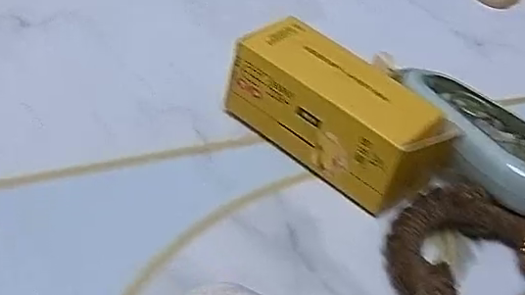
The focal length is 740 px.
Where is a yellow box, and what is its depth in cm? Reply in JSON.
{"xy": [357, 128], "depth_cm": 23.6}
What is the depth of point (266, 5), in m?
0.33
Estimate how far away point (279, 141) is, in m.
0.26
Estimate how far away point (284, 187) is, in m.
0.25
